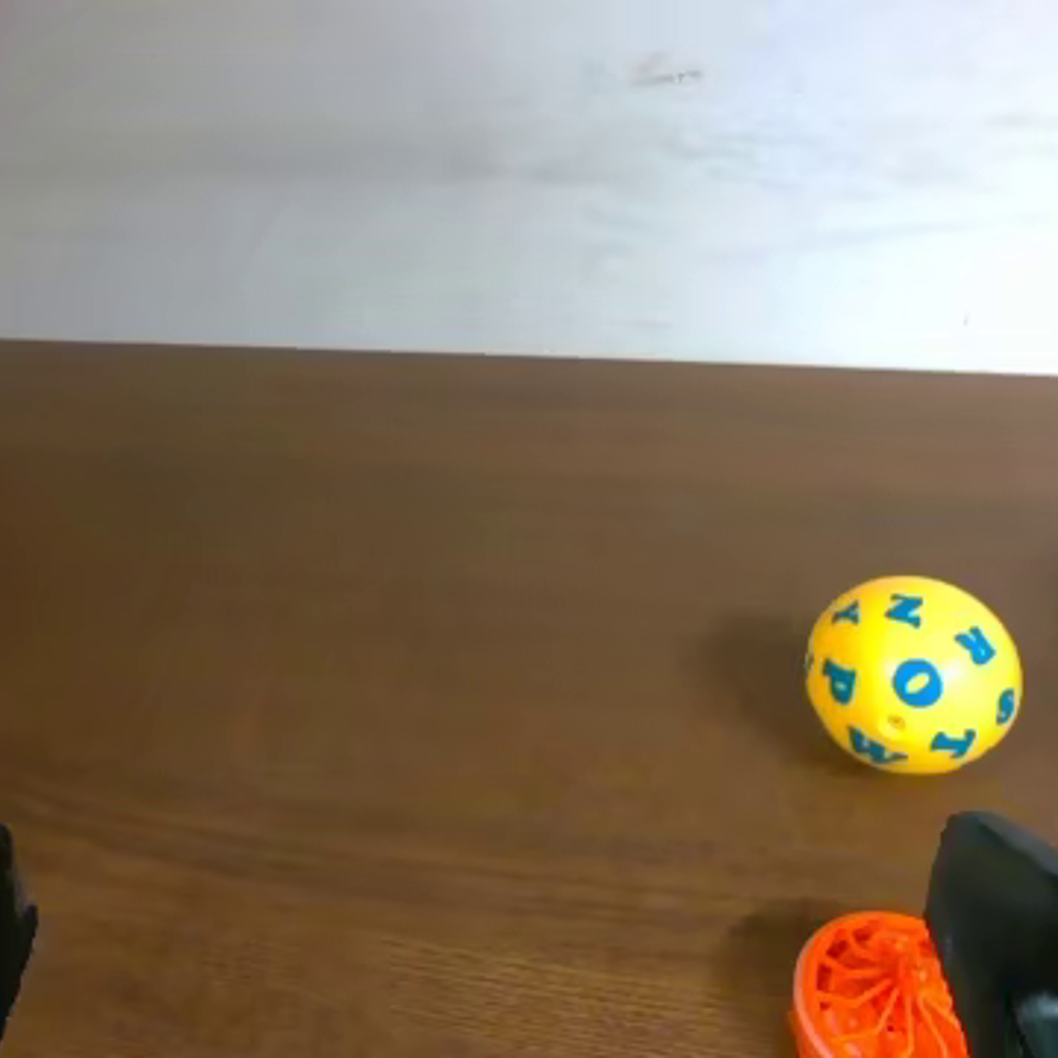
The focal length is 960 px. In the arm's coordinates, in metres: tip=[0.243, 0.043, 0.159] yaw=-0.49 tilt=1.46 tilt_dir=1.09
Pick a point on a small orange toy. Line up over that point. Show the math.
Small orange toy: at (874, 1009)
Spot straight below the gripper: below the image
Offset right in the image ≈ 0.089 m
Offset up in the image ≈ 0.070 m
Image right, in the arm's axes = (cos(yaw), sin(yaw)) = (cos(-0.49), sin(-0.49)) = (0.882, -0.471)
Image up, in the arm's axes = (-sin(yaw), cos(yaw)) = (0.471, 0.882)
Move = offset right · image right + offset up · image up = 0.089 · (0.882, -0.471) + 0.070 · (0.471, 0.882) = (0.111, 0.020) m
Target = tip + move = (0.243, 0.043) + (0.111, 0.020) = (0.354, 0.063) m
Distance to move = √(0.111² + 0.020²) = 0.113 m
Lined up already (within 0.02 m)? 0.113 ≥ 0.02, so no
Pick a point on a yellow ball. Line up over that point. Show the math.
Yellow ball: at (912, 659)
Spot straight below the gripper: below the image
Offset right in the image ≈ 0.122 m
Offset up in the image ≈ 0.159 m
Image right, in the arm's axes = (cos(yaw), sin(yaw)) = (cos(-0.49), sin(-0.49)) = (0.882, -0.471)
Image up, in the arm's axes = (-sin(yaw), cos(yaw)) = (0.471, 0.882)
Move = offset right · image right + offset up · image up = 0.122 · (0.882, -0.471) + 0.159 · (0.471, 0.882) = (0.182, 0.083) m
Target = tip + move = (0.243, 0.043) + (0.182, 0.083) = (0.425, 0.126) m
Distance to move = √(0.182² + 0.083²) = 0.200 m
Lined up already (within 0.02 m)? 0.200 ≥ 0.02, so no
